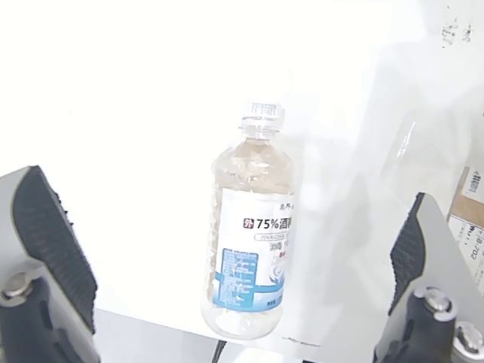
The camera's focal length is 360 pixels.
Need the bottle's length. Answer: 7.1 in
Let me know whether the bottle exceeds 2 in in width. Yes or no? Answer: yes
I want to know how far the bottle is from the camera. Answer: 10.1 in
